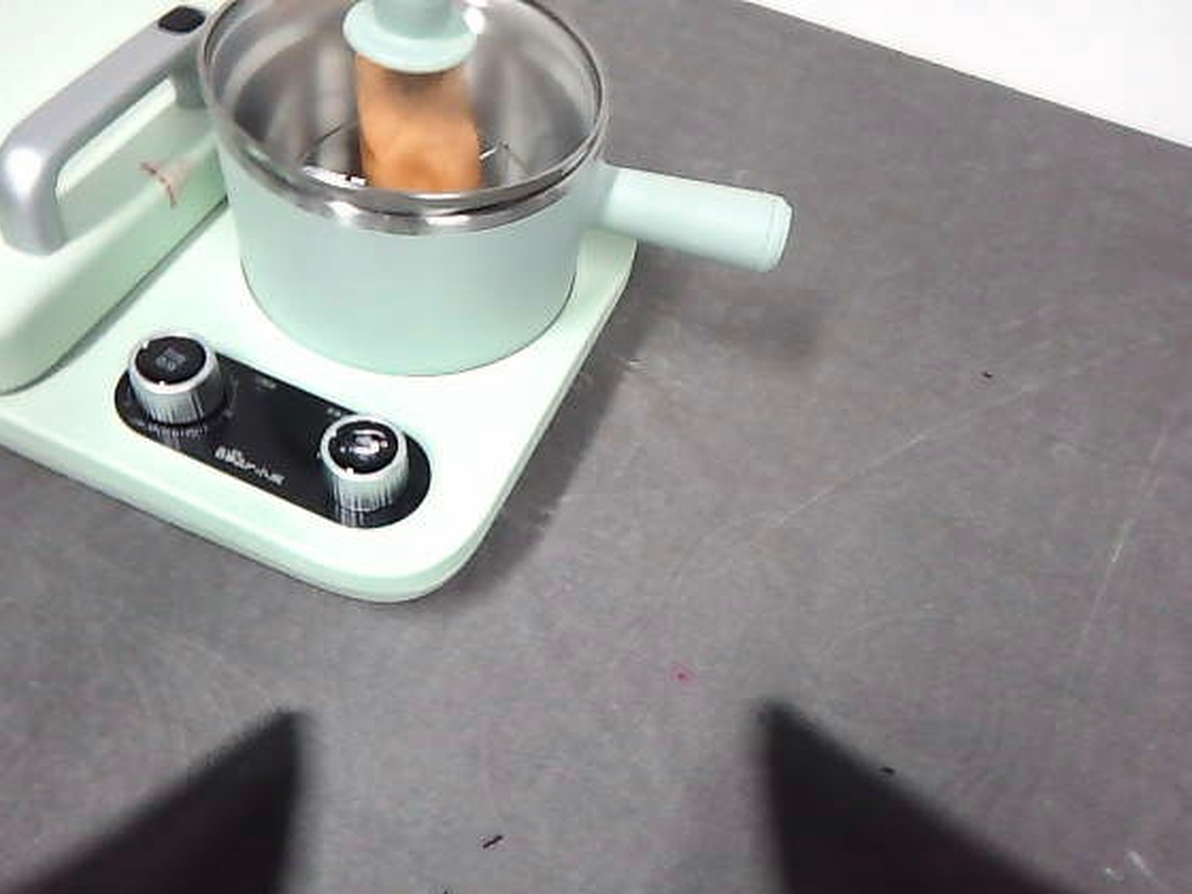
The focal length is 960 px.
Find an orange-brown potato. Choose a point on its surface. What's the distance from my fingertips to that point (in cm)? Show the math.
Where the fingertips would meet: at (535, 737), depth: about 12.3 cm
Orange-brown potato: at (420, 124), depth: about 37.9 cm
Ahead = object depth - fingertip depth = 37.9 - 12.3 = 25.6 cm
Right of the fingertips: about -4.3 cm
Down from the fingertips: about -18.0 cm
Straight-line distance = sqrt(ahead^2 + right^2 + down^2) = sqrt(25.6^2 + (-4.3)^2 + (-18.0)^2) = 31.6 cm
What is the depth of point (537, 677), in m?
0.400
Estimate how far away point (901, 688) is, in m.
0.415
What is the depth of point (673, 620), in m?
0.422
